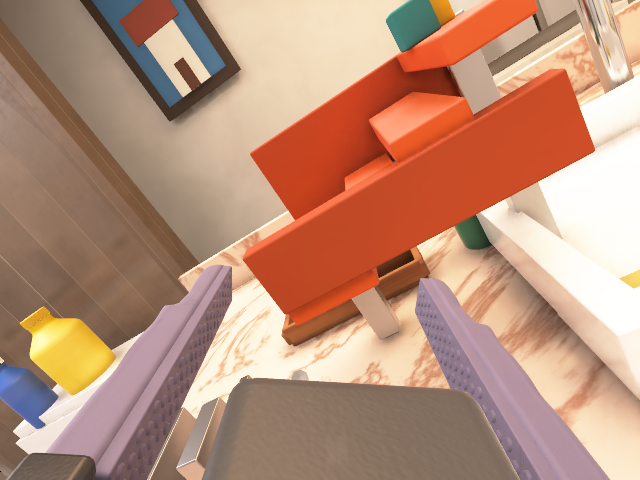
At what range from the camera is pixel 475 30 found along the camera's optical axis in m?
0.205

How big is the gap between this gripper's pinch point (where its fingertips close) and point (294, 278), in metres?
0.096

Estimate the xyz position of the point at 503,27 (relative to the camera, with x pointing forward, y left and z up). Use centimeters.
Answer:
(20.4, -9.8, 11.3)

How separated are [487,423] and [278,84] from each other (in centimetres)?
205.6

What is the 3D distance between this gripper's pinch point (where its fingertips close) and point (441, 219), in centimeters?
11.0

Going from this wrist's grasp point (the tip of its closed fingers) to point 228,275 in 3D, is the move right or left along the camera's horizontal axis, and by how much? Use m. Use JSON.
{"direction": "left", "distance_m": 0.040}

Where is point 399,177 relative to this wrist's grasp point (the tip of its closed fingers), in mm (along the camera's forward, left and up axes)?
(65, -46, 59)

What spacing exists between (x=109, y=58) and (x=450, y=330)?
229.3 centimetres

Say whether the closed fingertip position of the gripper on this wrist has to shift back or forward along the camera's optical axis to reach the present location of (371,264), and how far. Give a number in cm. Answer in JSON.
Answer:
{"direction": "forward", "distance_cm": 8.7}

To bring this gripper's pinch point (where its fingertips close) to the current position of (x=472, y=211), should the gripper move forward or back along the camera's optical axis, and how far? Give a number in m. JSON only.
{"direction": "forward", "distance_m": 0.071}

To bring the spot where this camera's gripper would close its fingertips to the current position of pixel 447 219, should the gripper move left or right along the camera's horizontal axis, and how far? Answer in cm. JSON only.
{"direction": "right", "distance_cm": 7.8}

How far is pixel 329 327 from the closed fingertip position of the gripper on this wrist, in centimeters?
39.6

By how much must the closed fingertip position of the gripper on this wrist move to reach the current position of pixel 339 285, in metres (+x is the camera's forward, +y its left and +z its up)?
(0.095, -0.011, -0.010)

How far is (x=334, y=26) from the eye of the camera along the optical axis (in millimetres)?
1816

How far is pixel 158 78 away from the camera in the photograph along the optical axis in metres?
1.878

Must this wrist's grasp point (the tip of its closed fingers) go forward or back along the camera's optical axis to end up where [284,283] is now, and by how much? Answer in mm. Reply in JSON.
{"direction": "forward", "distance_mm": 96}

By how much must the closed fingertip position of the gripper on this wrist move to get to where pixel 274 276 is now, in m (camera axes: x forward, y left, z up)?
(0.094, 0.033, -0.003)

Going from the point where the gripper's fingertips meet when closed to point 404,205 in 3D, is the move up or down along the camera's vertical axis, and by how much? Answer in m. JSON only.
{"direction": "up", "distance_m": 0.043}

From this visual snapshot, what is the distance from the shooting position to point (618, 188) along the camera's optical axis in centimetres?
42.4

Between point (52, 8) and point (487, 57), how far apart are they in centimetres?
206.4
